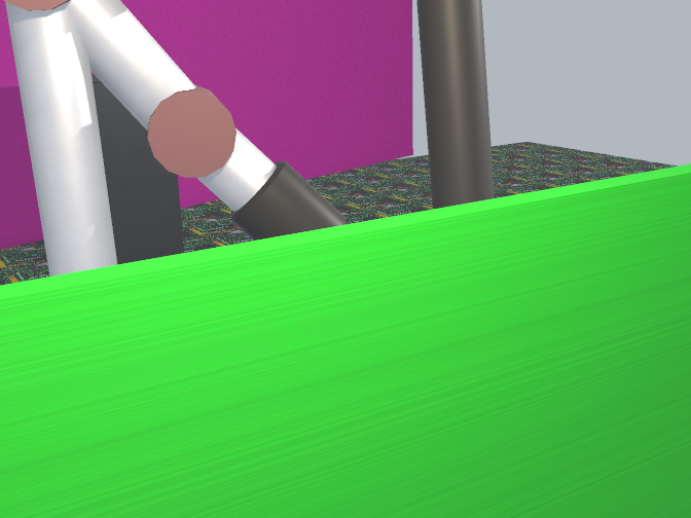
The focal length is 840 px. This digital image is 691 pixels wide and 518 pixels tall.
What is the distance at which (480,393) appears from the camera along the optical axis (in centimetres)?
50.1

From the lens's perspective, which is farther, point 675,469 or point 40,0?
point 675,469

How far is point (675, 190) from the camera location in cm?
55.4

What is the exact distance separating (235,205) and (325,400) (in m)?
0.27

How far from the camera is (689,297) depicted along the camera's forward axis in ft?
1.93

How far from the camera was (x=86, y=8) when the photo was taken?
1.926 ft

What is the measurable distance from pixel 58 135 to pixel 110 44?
0.07 meters

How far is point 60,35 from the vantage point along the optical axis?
58.2cm

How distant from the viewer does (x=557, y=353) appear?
0.53 metres

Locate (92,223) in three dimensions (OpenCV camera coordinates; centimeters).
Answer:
(-18.8, -2.6, 62.3)

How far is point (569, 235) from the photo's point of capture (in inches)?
20.09

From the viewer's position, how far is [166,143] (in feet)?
2.08

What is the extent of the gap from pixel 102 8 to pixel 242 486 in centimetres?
35.7

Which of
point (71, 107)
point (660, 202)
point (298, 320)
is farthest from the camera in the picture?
point (71, 107)

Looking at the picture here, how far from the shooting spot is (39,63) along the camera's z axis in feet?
1.91

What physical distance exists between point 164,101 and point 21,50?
0.10 metres

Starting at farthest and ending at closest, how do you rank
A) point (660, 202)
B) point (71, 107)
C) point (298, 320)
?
1. point (71, 107)
2. point (660, 202)
3. point (298, 320)

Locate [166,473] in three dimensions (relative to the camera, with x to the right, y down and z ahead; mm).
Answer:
(-86, 102, 401)

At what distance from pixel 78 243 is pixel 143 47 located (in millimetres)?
151

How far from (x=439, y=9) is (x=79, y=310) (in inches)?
21.66

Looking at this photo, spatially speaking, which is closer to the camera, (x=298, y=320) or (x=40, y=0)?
(x=298, y=320)

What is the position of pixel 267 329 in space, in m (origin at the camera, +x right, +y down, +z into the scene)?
(-0.038, 0.035, 0.413)
